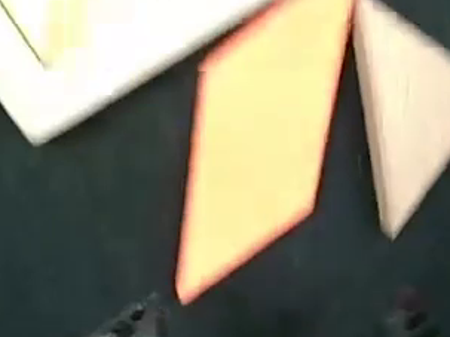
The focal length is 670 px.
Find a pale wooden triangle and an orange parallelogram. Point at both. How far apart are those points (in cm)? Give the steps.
Pale wooden triangle: pixel (426, 100), depth ≈ 14.0 cm
Orange parallelogram: pixel (268, 82), depth ≈ 13.5 cm
Gap in the image plane ≈ 3.3 cm
Depth gap = 14.0 − 13.5 = 0.5 cm
Straight-line distance = √(gap in the image plane² + depth gap²) = √(3.3² + 0.5²) = 3.3 cm
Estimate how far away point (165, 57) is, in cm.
12.8
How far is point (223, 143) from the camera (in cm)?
13.9
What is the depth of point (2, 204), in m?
0.139
